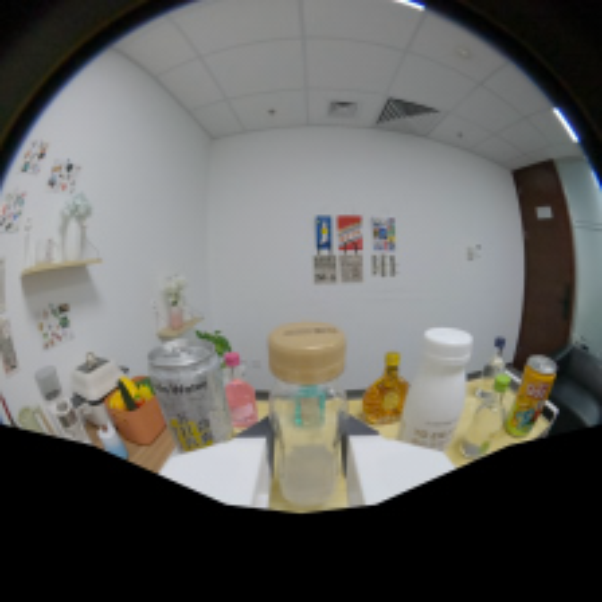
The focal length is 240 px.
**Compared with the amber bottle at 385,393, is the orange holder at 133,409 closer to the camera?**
no

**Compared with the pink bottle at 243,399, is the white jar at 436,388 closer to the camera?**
yes

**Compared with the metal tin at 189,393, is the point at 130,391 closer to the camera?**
no

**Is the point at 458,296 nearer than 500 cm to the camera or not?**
yes

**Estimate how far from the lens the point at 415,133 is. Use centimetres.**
161.7 cm

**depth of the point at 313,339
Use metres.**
0.090 m

